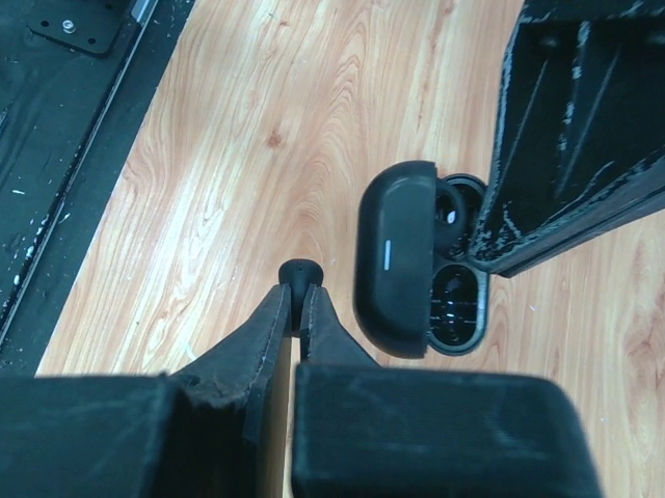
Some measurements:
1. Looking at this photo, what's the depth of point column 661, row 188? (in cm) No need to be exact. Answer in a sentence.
It's 12 cm away.
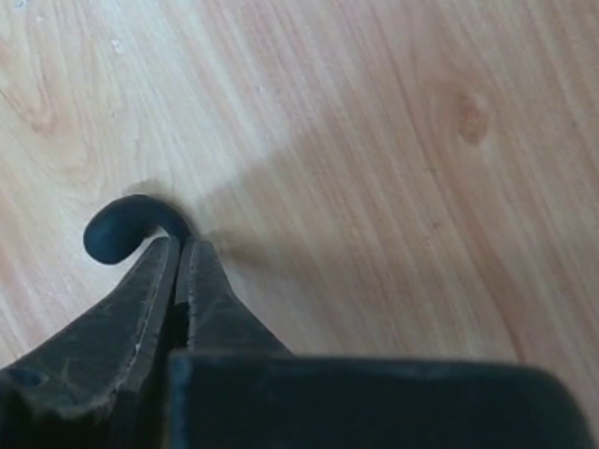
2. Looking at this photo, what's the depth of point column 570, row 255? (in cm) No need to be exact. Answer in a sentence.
It's 13 cm away.
